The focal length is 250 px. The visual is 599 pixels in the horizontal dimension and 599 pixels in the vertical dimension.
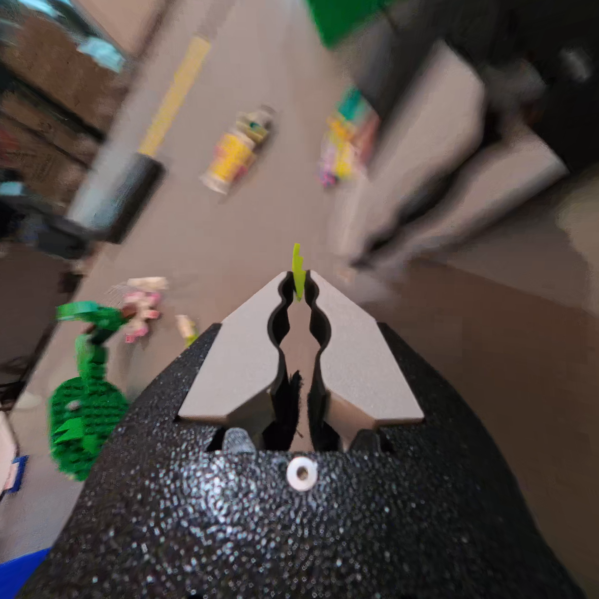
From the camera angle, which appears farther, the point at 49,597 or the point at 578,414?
the point at 578,414

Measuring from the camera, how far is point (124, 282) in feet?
1.053

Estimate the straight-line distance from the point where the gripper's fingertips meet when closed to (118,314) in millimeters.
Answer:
221

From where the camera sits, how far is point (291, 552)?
4.0cm

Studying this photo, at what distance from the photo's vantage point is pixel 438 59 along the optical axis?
0.236 feet

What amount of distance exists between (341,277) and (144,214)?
30.9 cm

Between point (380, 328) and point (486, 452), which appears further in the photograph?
point (380, 328)

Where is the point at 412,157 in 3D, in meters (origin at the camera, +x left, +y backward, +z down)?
(-0.042, -0.094, -0.053)

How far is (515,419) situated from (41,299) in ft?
2.033

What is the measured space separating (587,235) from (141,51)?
13.836 feet

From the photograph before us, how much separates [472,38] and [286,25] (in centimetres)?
36.5

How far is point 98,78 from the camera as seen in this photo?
110.25 inches

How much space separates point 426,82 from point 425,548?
0.372 ft

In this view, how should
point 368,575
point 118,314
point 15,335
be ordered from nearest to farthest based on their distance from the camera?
point 368,575
point 118,314
point 15,335

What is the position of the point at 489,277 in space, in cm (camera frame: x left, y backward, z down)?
(-10.8, -14.2, -1.2)

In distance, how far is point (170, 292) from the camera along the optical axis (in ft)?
0.891

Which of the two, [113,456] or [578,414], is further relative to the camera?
[578,414]

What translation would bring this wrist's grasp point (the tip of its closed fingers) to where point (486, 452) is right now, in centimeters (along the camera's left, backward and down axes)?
(-4.2, 9.5, 5.0)

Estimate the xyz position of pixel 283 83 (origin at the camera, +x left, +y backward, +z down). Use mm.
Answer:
(18, -280, -241)

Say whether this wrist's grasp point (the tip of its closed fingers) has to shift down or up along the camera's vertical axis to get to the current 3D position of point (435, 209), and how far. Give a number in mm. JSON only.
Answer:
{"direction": "up", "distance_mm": 27}

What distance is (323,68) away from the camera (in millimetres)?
256

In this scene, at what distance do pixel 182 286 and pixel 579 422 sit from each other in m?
0.299

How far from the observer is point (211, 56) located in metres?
0.382

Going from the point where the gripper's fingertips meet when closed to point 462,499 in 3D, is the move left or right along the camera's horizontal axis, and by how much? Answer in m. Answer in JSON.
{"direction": "right", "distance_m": 0.030}

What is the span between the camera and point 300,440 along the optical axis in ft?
0.539

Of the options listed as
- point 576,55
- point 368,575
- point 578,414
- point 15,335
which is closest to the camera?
point 368,575

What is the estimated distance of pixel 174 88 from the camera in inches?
16.20
